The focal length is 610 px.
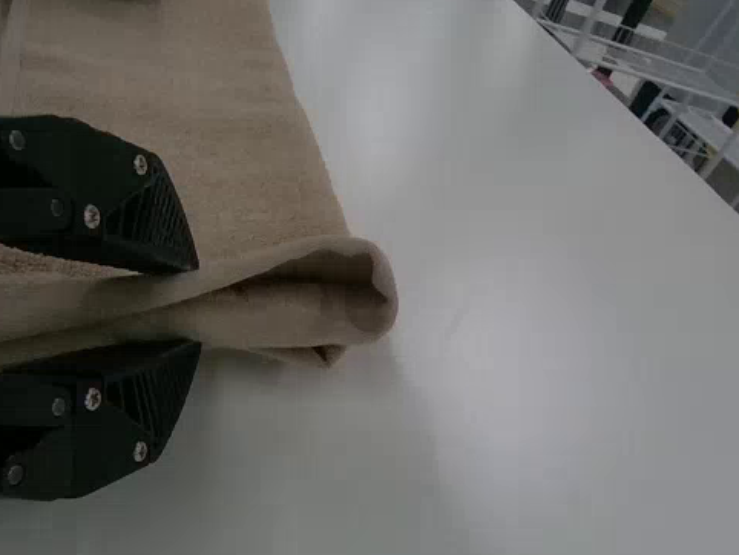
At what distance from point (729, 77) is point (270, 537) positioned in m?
2.462

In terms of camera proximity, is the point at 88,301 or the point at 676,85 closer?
the point at 88,301

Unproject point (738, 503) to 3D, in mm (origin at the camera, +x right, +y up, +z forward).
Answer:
(166, -102, 257)

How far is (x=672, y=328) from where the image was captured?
0.353 metres

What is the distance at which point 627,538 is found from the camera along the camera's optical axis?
0.226 m

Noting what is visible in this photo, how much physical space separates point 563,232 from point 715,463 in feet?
0.597

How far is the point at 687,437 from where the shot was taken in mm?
281

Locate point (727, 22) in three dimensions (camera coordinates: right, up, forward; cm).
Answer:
(126.8, 90.9, 209.7)

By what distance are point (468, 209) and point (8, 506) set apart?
0.296 meters

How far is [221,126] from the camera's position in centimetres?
36.0

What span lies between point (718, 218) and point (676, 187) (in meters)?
0.046

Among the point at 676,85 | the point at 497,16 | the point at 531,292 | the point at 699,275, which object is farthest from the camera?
the point at 676,85

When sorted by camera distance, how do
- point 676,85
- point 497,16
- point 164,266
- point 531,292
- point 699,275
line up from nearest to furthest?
point 164,266
point 531,292
point 699,275
point 497,16
point 676,85

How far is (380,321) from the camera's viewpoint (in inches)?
10.17

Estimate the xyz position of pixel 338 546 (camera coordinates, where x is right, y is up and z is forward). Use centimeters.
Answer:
(-1.0, -8.8, 19.3)

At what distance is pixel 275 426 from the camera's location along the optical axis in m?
0.223

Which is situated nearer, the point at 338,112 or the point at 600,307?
the point at 600,307

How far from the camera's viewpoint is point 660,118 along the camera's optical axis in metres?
2.230

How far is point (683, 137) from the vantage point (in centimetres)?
227.4

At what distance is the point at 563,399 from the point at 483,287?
7.9cm

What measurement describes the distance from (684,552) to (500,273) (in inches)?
6.69

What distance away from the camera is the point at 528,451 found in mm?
247

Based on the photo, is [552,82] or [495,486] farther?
[552,82]
